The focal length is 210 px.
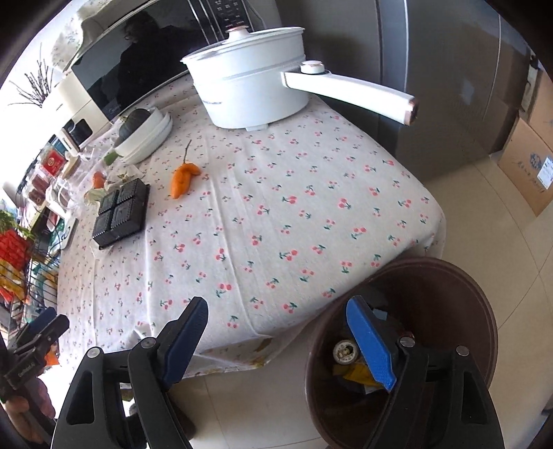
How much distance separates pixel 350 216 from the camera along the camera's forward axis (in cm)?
22.6

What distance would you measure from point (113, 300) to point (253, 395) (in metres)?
0.387

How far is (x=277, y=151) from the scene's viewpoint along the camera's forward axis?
30.9 centimetres

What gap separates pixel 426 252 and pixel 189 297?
0.971 ft

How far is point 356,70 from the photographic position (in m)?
0.341

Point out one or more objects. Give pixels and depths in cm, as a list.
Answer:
- brown trash bin [431,300]: 25.6 cm

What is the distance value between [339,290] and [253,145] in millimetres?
267

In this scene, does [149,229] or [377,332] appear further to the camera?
[149,229]

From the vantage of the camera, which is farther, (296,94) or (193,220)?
(296,94)

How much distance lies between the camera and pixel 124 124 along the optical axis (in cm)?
35.4

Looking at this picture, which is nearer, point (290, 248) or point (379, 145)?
point (290, 248)

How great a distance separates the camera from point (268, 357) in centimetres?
34.3

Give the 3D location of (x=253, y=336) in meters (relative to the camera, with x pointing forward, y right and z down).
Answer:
(0.203, -0.025, 0.096)

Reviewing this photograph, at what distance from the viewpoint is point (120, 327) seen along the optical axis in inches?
9.19

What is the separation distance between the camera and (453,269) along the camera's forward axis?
0.192 meters

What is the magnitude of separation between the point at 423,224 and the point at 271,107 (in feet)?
0.979

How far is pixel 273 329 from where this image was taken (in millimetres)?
203

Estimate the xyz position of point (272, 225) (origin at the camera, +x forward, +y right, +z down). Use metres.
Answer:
(0.242, -0.006, -0.020)
